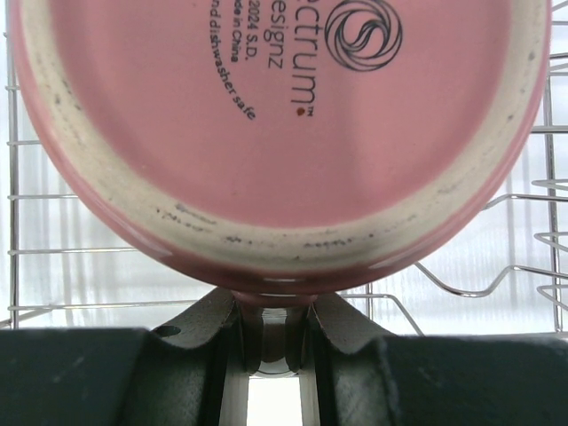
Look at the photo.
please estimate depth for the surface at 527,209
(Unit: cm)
21.9 cm
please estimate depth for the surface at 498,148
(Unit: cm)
6.9 cm
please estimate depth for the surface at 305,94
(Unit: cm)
7.0 cm
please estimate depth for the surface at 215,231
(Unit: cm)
6.6 cm
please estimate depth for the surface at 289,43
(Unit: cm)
7.0 cm
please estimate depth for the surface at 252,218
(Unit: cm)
6.6 cm
